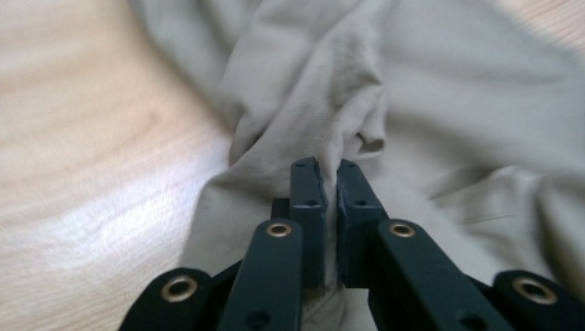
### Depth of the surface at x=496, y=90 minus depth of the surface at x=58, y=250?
2.7 in.

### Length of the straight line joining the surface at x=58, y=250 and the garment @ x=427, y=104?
7.7 in.

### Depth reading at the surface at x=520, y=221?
5.8 in.

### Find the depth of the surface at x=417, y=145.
6.6 in.

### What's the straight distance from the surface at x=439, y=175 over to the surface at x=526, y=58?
4.8 in.

